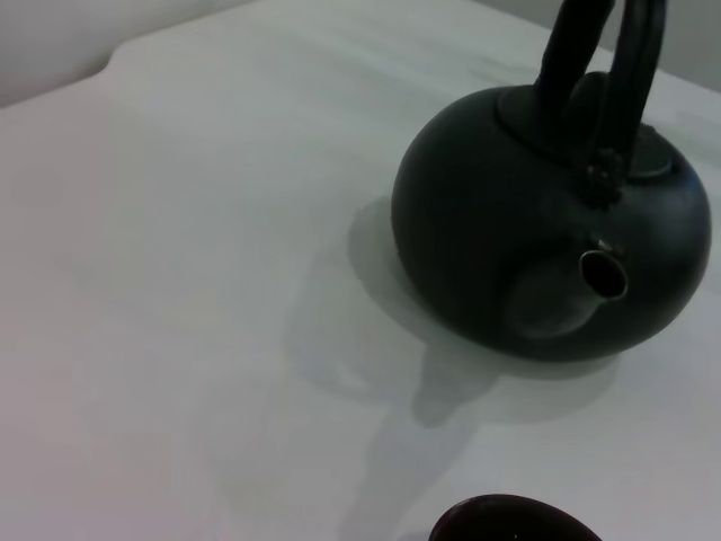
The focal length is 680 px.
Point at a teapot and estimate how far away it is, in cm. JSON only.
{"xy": [552, 220], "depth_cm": 23.7}
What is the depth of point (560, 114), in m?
0.27
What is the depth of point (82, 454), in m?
0.21
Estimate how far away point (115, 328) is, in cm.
25.6
